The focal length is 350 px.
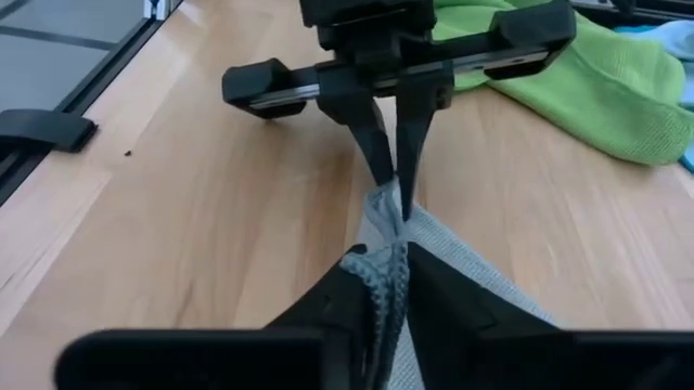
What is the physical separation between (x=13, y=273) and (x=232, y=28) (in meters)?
0.247

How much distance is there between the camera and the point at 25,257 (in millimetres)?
170

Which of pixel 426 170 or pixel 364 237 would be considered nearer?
pixel 364 237

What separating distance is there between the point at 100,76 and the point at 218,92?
89 millimetres

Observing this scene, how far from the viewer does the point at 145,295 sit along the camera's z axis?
0.539 feet

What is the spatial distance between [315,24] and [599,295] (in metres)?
0.204

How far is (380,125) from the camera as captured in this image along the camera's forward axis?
0.202 m

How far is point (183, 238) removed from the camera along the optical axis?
0.603 feet

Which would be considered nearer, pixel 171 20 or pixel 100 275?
pixel 100 275

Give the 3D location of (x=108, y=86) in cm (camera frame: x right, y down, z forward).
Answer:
(-17.5, -8.0, 25.3)

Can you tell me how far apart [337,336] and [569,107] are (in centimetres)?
30.1

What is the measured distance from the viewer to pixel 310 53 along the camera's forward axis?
30.2 cm

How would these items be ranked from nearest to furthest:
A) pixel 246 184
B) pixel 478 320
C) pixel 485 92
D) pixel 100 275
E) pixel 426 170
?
1. pixel 478 320
2. pixel 100 275
3. pixel 246 184
4. pixel 426 170
5. pixel 485 92

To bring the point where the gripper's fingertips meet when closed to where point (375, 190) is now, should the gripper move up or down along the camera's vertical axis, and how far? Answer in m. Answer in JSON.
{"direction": "up", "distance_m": 0.022}

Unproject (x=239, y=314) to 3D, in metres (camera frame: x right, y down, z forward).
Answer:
(-0.051, 0.055, 0.163)

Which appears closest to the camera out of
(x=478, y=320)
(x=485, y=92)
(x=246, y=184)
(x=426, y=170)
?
(x=478, y=320)

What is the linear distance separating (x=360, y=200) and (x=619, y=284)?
0.151m

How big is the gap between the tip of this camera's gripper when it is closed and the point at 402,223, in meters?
0.092

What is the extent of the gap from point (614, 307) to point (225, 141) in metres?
0.245

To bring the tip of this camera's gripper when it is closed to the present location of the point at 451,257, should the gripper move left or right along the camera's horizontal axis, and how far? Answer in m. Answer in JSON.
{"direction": "right", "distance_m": 0.045}

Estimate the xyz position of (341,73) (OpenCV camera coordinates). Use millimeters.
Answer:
(-4, -68, 194)

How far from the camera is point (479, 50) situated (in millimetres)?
181

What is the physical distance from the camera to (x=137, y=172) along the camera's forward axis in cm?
20.7

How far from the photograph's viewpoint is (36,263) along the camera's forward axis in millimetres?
168

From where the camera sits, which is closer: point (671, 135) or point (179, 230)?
point (179, 230)

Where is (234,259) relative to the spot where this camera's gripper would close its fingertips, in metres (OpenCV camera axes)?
(-0.069, 0.014, 0.071)

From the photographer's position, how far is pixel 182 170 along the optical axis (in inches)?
8.32
